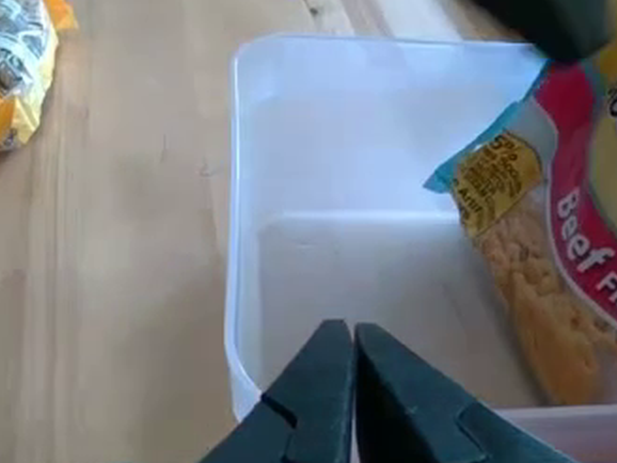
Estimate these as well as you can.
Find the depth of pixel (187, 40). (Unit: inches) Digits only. 12.1
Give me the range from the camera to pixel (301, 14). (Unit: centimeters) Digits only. 33.5
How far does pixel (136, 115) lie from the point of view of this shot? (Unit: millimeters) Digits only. 262
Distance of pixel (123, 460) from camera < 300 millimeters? yes
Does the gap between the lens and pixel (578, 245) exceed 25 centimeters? no
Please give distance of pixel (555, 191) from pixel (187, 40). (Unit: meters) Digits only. 0.203
